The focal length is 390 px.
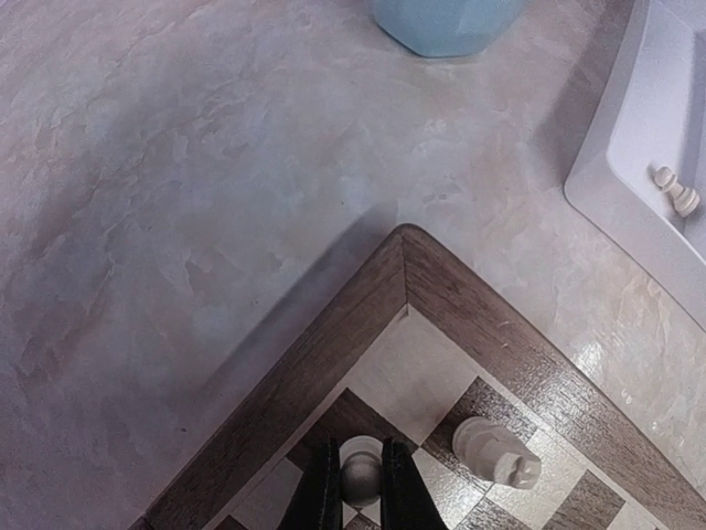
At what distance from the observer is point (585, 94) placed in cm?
17.5

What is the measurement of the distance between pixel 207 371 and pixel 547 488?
0.442 ft

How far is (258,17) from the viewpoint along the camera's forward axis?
0.580 ft

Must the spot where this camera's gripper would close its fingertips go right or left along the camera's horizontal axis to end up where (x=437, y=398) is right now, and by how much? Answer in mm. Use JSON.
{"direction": "right", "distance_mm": 25}

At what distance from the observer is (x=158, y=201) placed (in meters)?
0.154

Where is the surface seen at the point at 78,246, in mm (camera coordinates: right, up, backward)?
(-127, 9, -149)

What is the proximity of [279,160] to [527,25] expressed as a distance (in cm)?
16.7

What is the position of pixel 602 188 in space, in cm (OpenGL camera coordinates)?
(10.2, 3.2, -13.6)

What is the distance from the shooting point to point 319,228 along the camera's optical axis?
0.505ft

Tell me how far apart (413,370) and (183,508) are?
0.092 m

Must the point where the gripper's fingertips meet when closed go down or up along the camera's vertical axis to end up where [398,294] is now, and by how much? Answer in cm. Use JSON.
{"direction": "up", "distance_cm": 4.2}

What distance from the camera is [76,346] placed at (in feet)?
0.459

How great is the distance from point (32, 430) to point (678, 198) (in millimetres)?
347

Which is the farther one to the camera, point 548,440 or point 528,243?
point 528,243

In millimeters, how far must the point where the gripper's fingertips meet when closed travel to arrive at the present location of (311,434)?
25

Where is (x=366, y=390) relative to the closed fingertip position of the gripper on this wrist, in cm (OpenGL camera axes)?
(0.3, 1.2, -2.3)

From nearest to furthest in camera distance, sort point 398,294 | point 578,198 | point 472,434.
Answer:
point 472,434 < point 398,294 < point 578,198

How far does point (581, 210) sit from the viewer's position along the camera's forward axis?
0.157 m

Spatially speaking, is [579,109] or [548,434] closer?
[548,434]

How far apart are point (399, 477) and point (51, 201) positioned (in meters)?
0.195

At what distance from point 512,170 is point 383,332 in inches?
3.86

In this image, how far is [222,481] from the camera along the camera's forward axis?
0.357 feet

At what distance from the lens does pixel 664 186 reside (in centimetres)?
15.9

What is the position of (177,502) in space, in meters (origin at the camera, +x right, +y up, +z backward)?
(-0.060, -0.080, -0.106)

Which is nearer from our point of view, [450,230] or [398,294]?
[398,294]

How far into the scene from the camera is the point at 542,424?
117 mm

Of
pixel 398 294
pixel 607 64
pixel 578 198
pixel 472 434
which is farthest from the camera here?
pixel 607 64
